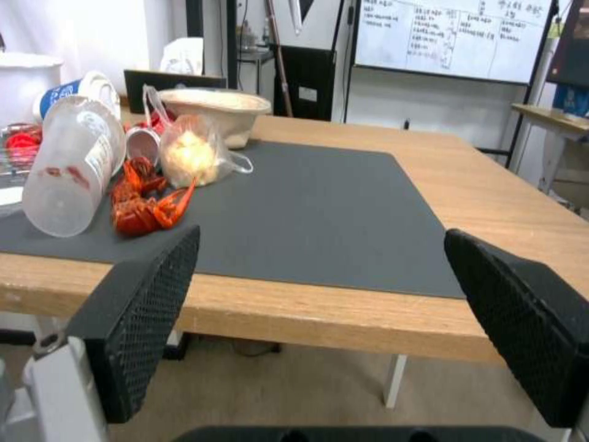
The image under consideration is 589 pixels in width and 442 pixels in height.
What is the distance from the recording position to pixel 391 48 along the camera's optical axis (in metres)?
2.393

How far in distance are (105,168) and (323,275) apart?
0.255m

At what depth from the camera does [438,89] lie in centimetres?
277.2

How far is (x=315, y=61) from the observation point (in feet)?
8.549

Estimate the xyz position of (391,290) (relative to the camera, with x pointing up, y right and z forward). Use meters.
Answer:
(-0.044, 0.083, 0.254)

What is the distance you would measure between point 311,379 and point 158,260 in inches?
44.38

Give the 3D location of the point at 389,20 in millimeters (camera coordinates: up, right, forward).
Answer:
(1193, 745, 2326)

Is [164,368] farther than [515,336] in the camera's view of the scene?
Yes

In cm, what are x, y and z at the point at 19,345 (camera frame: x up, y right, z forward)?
(-35.4, -105.4, 113.2)

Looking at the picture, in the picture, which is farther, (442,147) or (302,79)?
(302,79)

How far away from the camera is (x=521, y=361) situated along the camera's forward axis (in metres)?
0.083

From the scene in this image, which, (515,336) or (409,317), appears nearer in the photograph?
(515,336)

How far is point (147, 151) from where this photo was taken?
0.419 meters

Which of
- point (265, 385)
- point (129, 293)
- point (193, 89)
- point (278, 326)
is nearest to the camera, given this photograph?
point (129, 293)

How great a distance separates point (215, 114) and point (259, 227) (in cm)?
23.6

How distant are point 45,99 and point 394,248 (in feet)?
1.981

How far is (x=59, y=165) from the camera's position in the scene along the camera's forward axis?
27.2 cm

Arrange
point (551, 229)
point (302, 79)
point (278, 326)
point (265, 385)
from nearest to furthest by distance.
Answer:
point (278, 326)
point (551, 229)
point (265, 385)
point (302, 79)

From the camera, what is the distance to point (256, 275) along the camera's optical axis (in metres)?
0.262

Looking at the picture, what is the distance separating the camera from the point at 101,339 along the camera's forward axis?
0.061 m

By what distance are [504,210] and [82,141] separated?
0.520m

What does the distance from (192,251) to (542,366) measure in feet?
0.343

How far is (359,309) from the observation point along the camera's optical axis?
236 mm
